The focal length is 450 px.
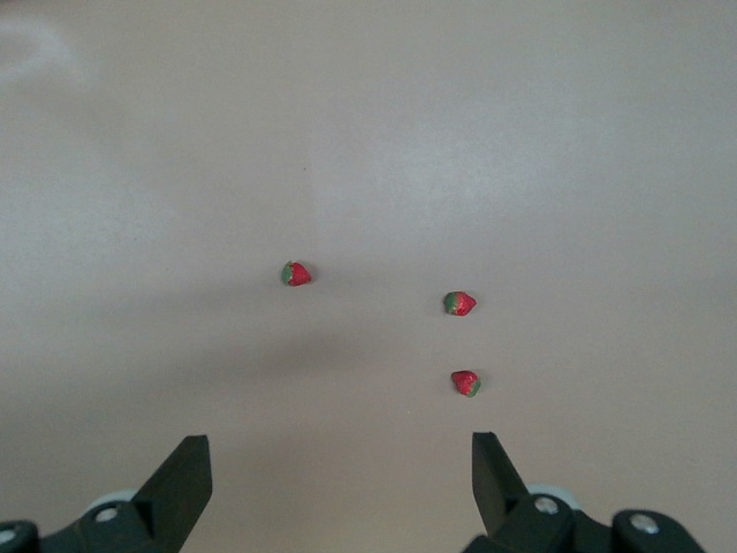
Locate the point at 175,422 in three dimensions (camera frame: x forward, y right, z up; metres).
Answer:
(0.638, -0.282, -0.207)

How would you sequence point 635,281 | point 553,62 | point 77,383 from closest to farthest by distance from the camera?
1. point 553,62
2. point 635,281
3. point 77,383

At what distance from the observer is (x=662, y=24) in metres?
0.539

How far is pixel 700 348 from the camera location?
597 millimetres

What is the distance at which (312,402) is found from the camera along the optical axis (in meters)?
0.626

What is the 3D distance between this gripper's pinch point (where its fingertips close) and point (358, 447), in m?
0.505

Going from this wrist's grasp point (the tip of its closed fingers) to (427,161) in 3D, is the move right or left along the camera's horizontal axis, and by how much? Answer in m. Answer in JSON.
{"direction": "right", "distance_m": 0.083}

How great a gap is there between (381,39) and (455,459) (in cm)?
57.0

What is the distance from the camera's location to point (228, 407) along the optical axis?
631mm

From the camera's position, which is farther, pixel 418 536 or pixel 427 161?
pixel 418 536

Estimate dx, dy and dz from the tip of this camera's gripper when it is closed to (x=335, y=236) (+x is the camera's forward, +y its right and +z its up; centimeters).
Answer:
(42.6, -3.6, 11.5)

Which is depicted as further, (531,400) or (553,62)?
(531,400)

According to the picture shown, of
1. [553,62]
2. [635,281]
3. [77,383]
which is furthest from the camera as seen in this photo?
[77,383]

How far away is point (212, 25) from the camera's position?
55.5 cm

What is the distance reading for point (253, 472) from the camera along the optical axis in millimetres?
646

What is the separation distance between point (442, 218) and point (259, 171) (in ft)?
0.808

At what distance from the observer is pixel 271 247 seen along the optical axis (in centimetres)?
59.4

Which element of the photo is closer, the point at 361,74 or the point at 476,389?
the point at 361,74

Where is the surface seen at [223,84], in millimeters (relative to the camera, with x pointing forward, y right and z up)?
(565, -188, 247)

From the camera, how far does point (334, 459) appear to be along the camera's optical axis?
638 millimetres

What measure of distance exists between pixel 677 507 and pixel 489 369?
13.60 inches

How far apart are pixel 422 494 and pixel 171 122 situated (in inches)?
24.33

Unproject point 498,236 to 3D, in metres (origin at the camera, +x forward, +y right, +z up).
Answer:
(0.583, 0.166, 0.054)

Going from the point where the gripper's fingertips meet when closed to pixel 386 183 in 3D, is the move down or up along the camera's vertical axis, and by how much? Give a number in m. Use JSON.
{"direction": "up", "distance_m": 0.182}

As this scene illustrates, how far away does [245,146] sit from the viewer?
576 mm

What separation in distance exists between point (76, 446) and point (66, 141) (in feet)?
1.427

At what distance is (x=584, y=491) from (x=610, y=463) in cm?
5.5
